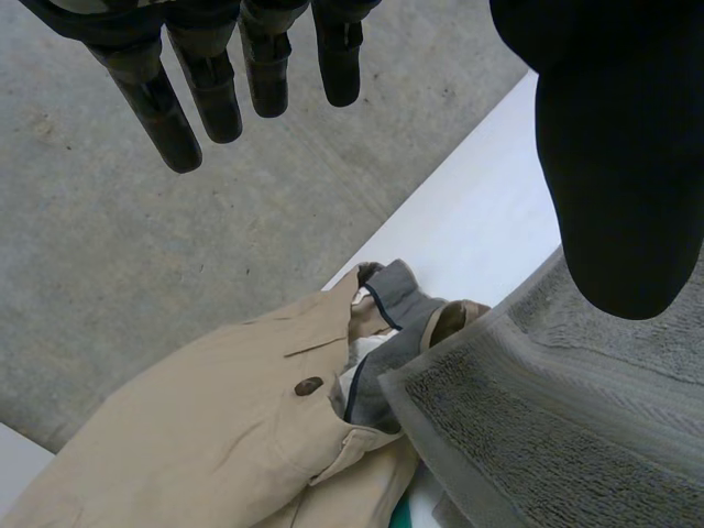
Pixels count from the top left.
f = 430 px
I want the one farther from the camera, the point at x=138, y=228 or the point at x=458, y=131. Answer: The point at x=458, y=131 is the more distant one.
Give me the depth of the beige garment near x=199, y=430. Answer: Depth: 28.6 cm.
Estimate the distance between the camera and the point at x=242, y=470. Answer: About 23.9 cm from the camera.
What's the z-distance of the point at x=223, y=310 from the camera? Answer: That's 63.6 cm.
